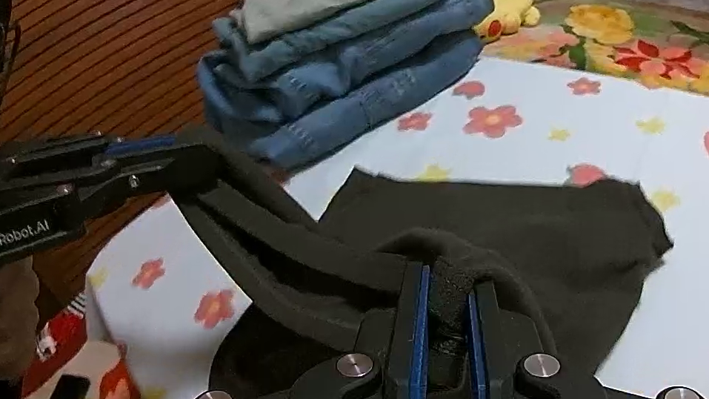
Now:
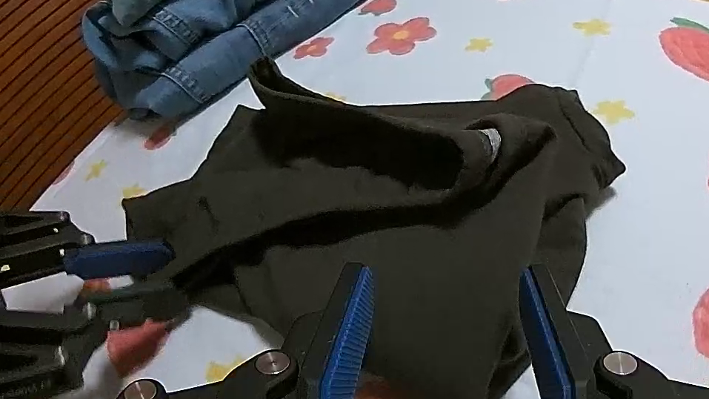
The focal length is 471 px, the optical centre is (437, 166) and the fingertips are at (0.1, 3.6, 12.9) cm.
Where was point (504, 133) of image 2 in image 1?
[584, 213]
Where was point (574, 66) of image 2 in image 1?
[635, 158]
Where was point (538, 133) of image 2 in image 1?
[611, 215]
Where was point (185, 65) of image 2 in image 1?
[304, 124]
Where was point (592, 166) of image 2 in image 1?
[652, 242]
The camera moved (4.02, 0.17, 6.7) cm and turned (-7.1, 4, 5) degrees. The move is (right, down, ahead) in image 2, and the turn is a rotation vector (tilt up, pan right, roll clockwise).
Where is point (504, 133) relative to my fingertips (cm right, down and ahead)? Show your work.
Match in image 1: (584, 213)
Lens distortion: too large to triangulate
Depth ~ 17.9 cm
Right of the camera = (x - centre x) * depth / focal length = (504 - 437) * 17.9 / 471 = 2.5 cm
Down from the camera = (y - centre y) * depth / focal length = (133 - 166) * 17.9 / 471 = -1.3 cm
Offset = (right, down, depth) - fingertips = (2.5, -1.3, 17.9) - (0.1, 3.6, 12.9) = (2.4, -4.9, 5.0) cm
Would the fingertips close on that exact spot? no
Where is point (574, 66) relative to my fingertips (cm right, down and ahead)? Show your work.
Match in image 1: (635, 158)
Lens distortion: too large to triangulate
Depth ~ 28.1 cm
Right of the camera ~ 8.6 cm
Down from the camera ~ -6.3 cm
Offset = (right, down, depth) - fingertips = (8.6, -6.3, 28.1) - (0.1, 3.6, 12.9) = (8.5, -9.9, 15.2) cm
Would the fingertips close on that exact spot? no
